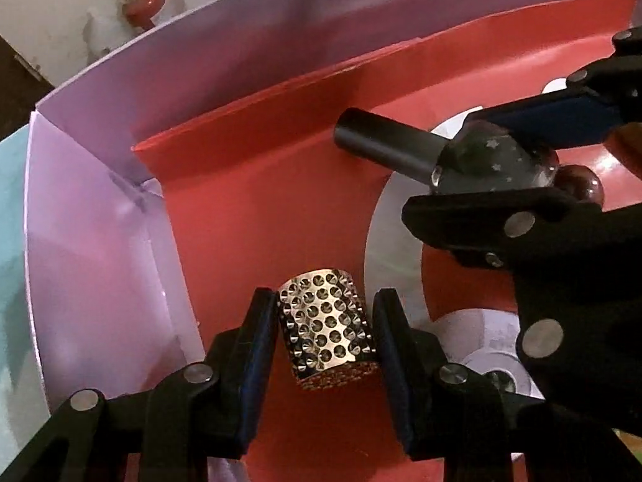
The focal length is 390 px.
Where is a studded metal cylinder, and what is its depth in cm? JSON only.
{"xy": [326, 330], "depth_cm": 10.8}
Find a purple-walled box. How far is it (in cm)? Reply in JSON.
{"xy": [90, 204], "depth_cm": 11.4}
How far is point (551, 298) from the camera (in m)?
0.07
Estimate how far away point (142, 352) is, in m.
0.11
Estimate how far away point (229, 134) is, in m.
0.13
